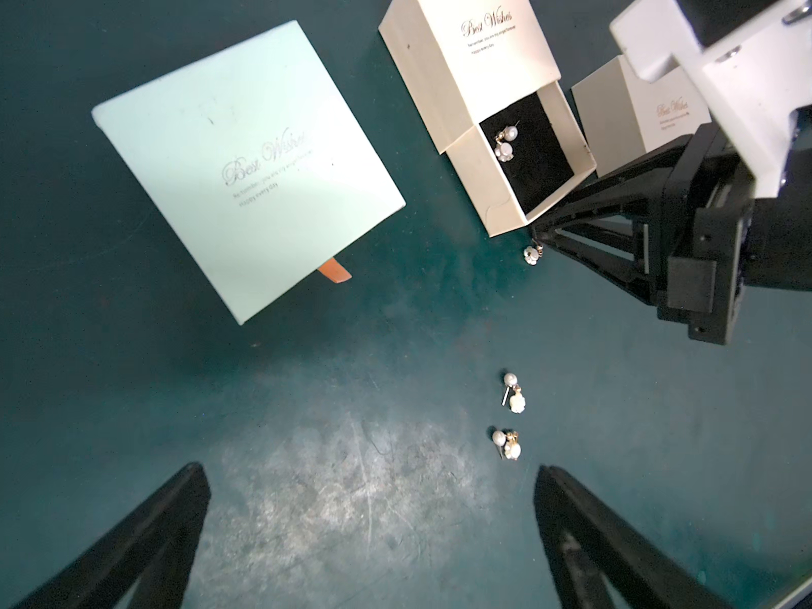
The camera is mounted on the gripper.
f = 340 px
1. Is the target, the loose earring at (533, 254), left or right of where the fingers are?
Right
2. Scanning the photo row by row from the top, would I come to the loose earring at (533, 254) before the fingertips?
Yes
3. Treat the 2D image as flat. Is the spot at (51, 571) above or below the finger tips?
Below
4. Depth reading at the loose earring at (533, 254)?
22.9 centimetres
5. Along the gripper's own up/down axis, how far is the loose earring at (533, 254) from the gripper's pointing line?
Up: 0.9 centimetres
